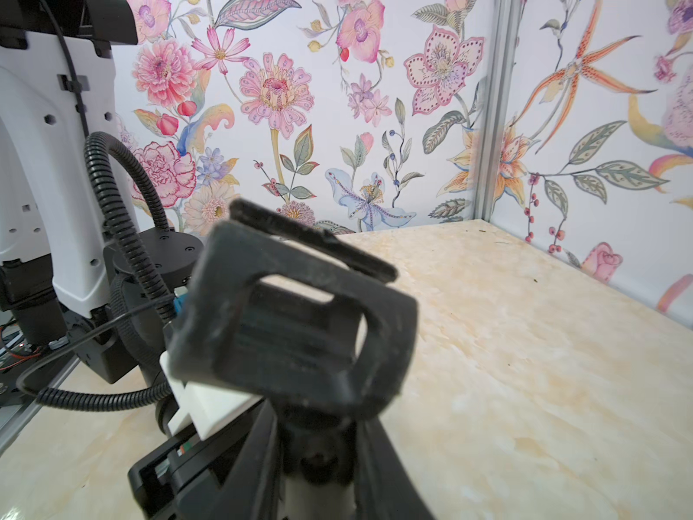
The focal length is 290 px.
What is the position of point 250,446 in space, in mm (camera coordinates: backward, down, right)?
(-64, 38, -22)

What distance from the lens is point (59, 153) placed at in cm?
16.4

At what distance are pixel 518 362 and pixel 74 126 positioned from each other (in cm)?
42.6

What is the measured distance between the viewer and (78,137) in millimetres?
171

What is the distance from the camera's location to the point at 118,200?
14.1 cm

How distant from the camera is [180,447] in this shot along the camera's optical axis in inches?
6.37

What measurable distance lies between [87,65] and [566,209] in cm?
65.3

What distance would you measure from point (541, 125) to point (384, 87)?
0.297m

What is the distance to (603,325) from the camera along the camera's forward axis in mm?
375

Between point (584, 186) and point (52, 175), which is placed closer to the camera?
point (52, 175)

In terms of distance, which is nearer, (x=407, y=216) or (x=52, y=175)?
(x=52, y=175)

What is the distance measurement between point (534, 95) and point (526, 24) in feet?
0.403

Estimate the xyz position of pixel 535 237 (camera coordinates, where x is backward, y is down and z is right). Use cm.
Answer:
(-60.6, -4.2, 36.2)

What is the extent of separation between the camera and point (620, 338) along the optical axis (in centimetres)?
35.5

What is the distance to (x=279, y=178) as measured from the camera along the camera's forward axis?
2.081 feet

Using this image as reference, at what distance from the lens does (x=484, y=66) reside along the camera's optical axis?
0.618 metres

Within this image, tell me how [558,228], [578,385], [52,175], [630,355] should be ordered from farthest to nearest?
[558,228]
[630,355]
[578,385]
[52,175]
